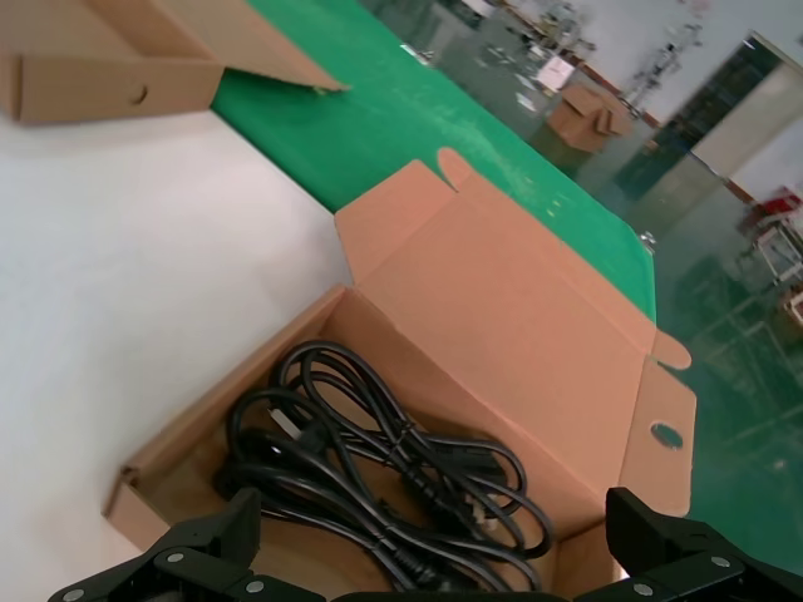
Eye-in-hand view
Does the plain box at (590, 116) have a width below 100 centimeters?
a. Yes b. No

a

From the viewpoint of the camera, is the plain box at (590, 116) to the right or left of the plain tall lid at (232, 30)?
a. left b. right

b

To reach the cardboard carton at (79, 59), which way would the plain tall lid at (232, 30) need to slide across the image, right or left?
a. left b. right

a

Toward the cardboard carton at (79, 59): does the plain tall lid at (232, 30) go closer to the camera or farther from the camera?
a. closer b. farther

a

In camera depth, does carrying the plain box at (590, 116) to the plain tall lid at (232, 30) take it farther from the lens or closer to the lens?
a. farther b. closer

b

